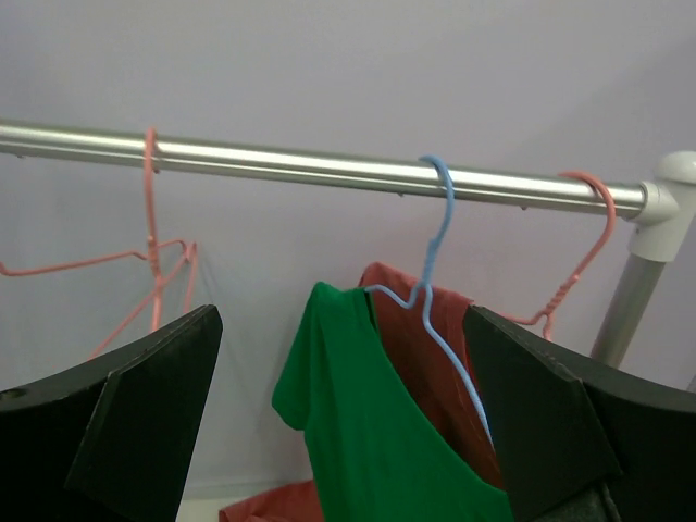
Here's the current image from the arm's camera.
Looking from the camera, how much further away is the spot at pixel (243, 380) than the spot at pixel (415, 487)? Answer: About 28.7 cm further away.
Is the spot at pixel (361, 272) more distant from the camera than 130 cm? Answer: No.
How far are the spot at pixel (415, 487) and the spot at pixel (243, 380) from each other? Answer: Best guess: 35.0 cm.
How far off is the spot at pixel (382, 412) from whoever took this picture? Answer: Roughly 33.8 cm.
